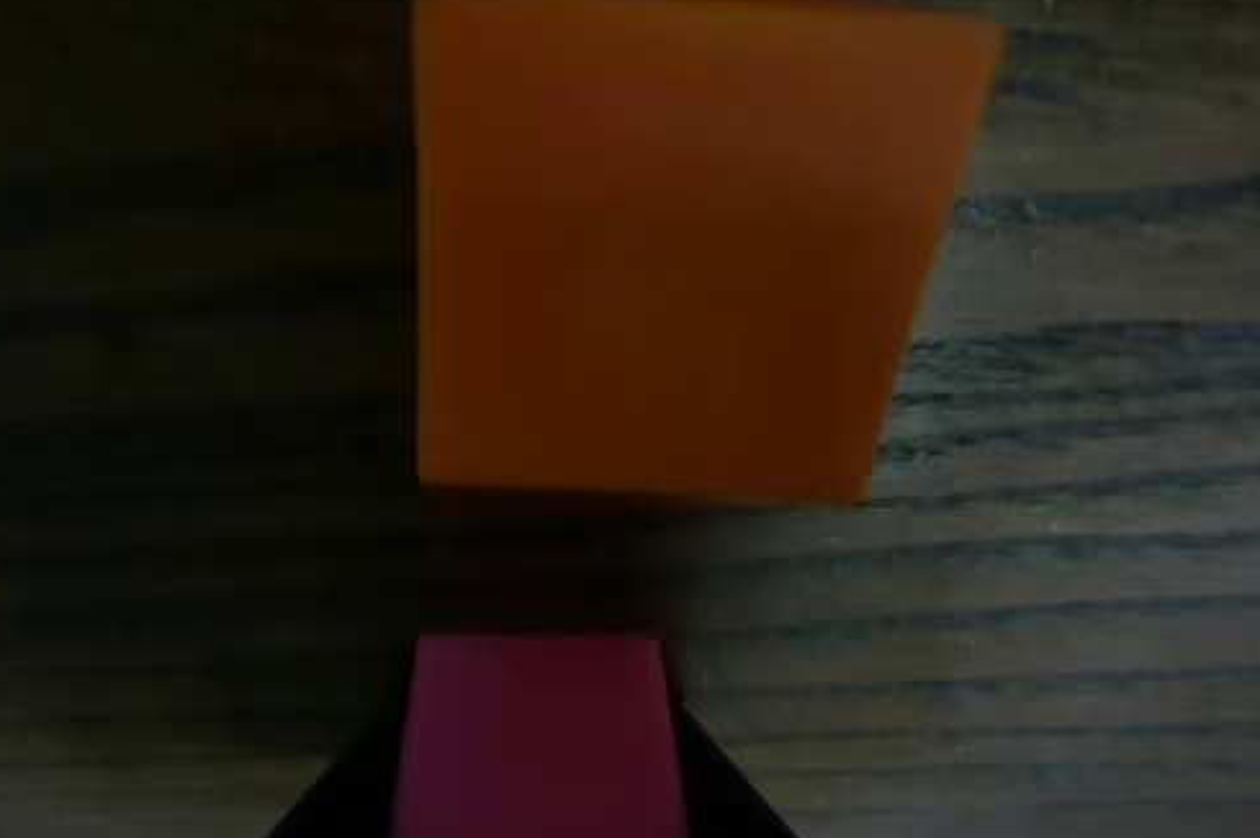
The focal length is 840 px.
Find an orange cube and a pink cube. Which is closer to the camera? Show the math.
Orange cube: pixel (693, 140), depth ~ 3.8 cm
Pink cube: pixel (538, 805), depth ~ 7.3 cm
Depths: 3.8 < 7.3
Closer to the camera: orange cube
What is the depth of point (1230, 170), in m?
0.064
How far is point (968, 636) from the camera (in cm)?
9.0
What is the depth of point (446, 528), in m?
0.082
